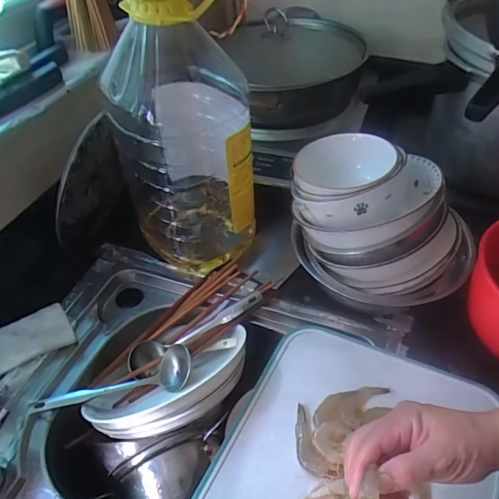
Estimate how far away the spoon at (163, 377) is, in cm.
50.0
